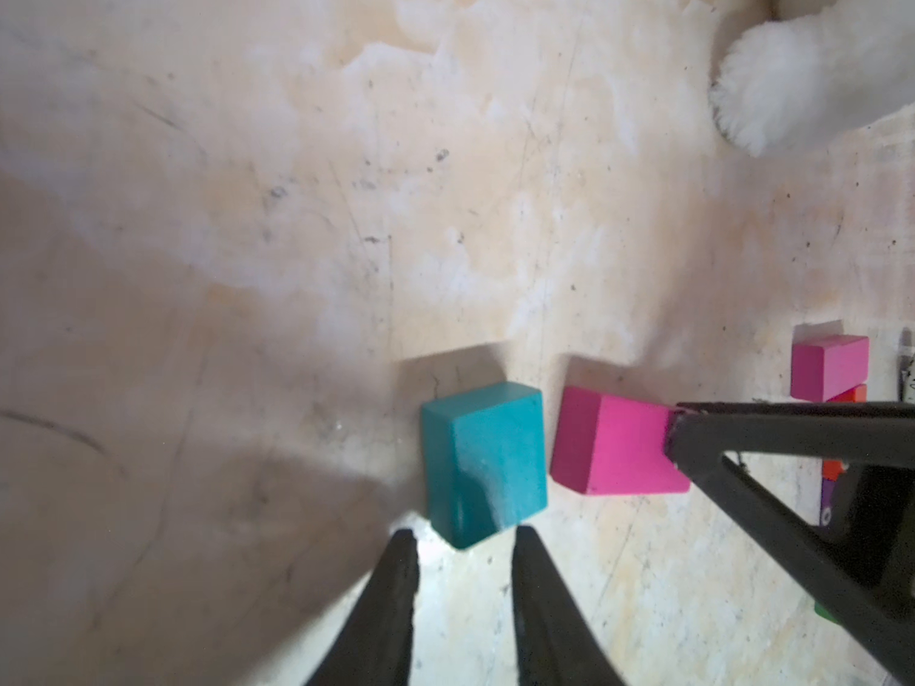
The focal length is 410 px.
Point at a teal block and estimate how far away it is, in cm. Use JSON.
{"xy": [481, 426], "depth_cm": 9.6}
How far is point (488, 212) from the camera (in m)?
0.111
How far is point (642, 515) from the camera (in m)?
0.159
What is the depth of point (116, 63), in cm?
6.8
